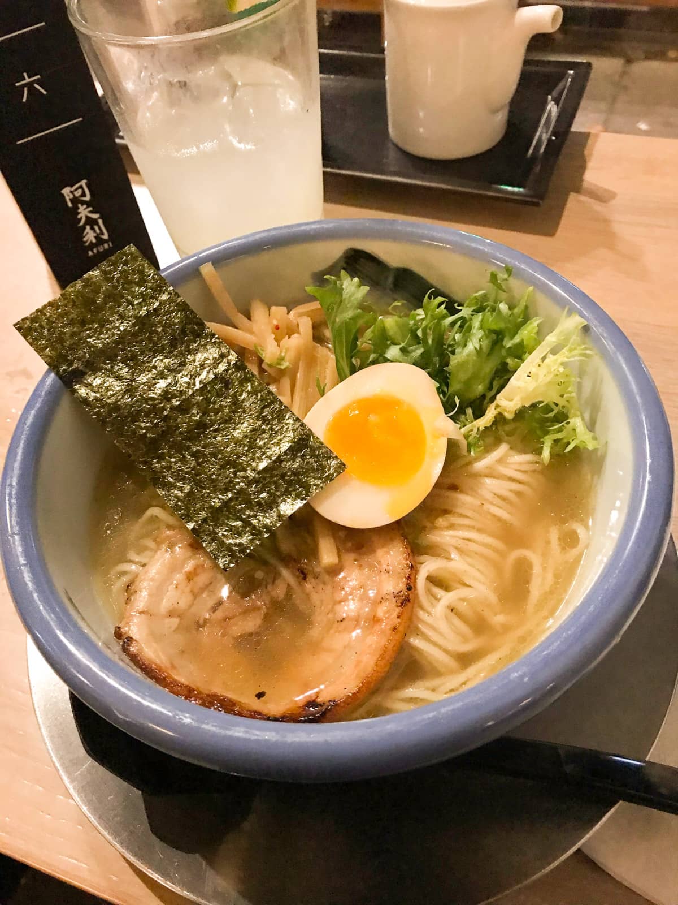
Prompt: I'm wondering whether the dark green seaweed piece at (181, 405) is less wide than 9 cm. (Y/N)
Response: Y

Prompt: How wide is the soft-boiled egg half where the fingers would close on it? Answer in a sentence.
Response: The physical width of the soft-boiled egg half comes out to 4.4 cm.

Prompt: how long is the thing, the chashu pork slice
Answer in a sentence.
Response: The span of the chashu pork slice along its longest direction is 8.3 cm.

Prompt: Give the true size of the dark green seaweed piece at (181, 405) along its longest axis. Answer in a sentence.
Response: Judging from the image, the dark green seaweed piece at (181, 405) is about 9.5 cm long.

